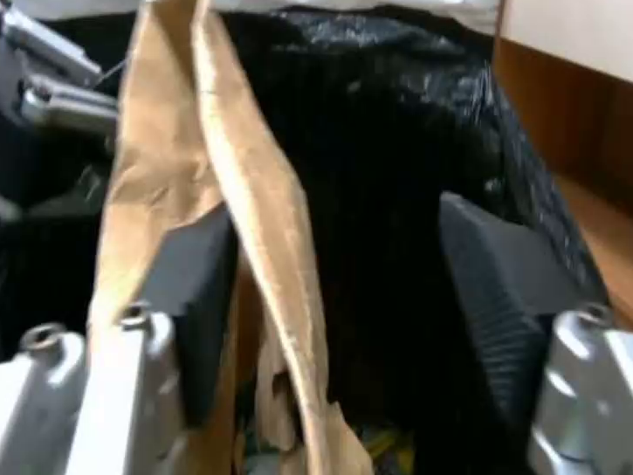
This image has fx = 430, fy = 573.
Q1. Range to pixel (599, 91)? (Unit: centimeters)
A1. 79.3 cm

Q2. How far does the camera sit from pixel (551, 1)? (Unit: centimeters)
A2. 62.1 cm

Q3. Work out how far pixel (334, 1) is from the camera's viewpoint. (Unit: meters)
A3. 0.581 m

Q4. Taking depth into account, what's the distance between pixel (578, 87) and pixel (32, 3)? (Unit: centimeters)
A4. 86.0 cm

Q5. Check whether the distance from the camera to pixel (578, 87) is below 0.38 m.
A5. No

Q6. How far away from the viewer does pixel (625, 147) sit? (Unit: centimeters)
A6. 80.0 cm

